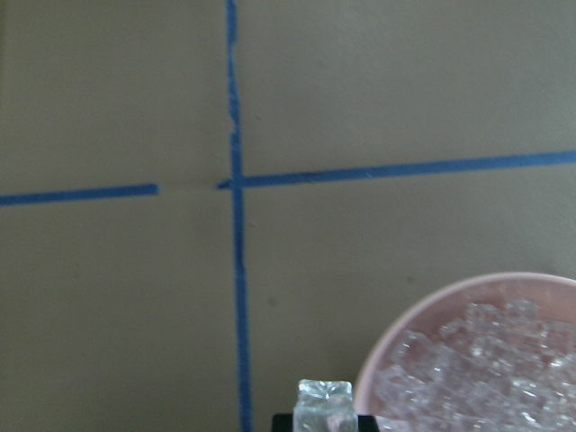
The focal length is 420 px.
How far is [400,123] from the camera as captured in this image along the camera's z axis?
0.342 m

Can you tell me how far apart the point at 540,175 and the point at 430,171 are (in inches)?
3.29

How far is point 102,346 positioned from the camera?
1.127 feet

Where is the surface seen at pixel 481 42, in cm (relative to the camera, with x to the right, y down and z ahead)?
(16.0, -14.3, 34.5)

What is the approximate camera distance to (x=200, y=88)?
366 mm

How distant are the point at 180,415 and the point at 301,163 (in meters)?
0.224

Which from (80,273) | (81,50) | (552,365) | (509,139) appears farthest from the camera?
(81,50)

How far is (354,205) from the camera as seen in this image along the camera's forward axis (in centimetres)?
33.6

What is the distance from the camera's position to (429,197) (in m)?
0.331

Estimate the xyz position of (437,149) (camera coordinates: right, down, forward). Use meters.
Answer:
(0.120, -0.052, 0.336)

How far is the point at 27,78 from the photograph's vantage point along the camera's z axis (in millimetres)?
387

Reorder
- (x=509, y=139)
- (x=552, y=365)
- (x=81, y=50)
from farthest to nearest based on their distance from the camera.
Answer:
(x=81, y=50)
(x=509, y=139)
(x=552, y=365)

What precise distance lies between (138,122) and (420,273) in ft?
0.890

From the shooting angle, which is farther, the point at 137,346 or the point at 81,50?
the point at 81,50

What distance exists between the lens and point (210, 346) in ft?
1.096

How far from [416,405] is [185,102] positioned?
11.95 inches

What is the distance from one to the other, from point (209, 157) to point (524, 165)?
25.5cm

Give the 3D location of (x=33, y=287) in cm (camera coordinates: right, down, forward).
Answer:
(-22.0, 6.3, 35.7)

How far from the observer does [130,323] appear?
0.343m

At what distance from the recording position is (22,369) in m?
0.348

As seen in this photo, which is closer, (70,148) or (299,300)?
(299,300)

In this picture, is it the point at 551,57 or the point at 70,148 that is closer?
the point at 551,57

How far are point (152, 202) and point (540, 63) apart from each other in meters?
0.341
